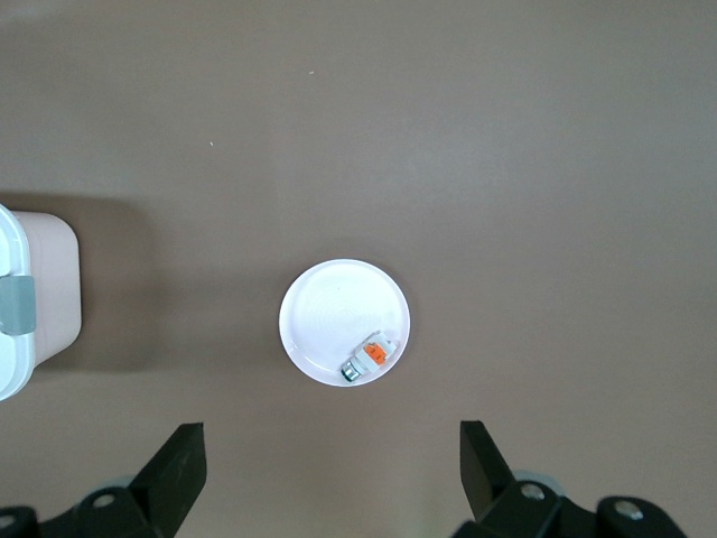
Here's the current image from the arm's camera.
The surface at (635, 323) is how far from the camera? Answer in mm.
Answer: The depth is 631 millimeters.
distance camera the surface at (541, 128)
Answer in mm.
Answer: That's 593 millimeters.
Camera distance of the surface at (569, 127)? Answer in mm.
Answer: 593 millimeters from the camera.
camera to the surface at (389, 410) distance pls
Answer in mm.
Answer: Looks like 649 millimeters.
Estimate the distance from the camera to the surface at (244, 55). Answer in mm.
Answer: Approximately 579 millimeters.
